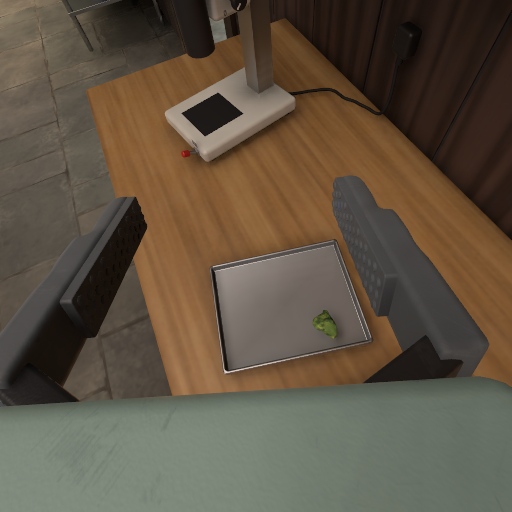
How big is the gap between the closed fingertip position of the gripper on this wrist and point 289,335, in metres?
0.331

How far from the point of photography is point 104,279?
100mm

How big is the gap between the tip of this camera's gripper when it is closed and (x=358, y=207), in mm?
51

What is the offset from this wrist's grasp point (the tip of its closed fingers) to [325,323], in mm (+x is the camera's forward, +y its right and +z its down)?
(281, 100, 111)

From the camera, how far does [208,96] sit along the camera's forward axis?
64.0 centimetres

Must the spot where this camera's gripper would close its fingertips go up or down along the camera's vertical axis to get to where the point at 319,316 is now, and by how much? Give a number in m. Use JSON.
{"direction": "down", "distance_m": 0.102}

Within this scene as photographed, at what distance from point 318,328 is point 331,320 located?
0.020 m

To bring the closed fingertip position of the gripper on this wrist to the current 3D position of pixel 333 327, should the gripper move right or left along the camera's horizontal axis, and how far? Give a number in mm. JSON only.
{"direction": "right", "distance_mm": 110}

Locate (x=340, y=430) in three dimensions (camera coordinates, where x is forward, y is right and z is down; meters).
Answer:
(0.037, 0.010, 0.020)

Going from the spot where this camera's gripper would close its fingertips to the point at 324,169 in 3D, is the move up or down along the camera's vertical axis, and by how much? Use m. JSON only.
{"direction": "up", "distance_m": 0.134}

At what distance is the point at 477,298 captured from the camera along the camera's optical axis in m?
0.432

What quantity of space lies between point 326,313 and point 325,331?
0.085ft

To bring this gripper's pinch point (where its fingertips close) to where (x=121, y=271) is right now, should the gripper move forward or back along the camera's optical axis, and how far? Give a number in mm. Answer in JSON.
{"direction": "back", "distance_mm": 21}

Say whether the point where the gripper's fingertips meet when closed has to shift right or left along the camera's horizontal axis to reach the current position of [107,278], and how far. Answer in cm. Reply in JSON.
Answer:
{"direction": "left", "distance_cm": 4.0}

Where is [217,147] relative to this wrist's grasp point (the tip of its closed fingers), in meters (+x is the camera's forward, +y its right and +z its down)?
(0.444, -0.063, -0.177)

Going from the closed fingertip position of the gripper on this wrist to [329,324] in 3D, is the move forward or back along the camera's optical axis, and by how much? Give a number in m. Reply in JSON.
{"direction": "forward", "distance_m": 0.280}

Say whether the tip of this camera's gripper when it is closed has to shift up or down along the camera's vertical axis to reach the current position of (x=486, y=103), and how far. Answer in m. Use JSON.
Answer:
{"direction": "up", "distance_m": 0.182}

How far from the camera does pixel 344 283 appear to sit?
458mm

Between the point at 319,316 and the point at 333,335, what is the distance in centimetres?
3.2

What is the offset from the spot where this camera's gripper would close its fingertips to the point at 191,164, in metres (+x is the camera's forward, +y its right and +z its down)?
(0.472, -0.116, -0.154)
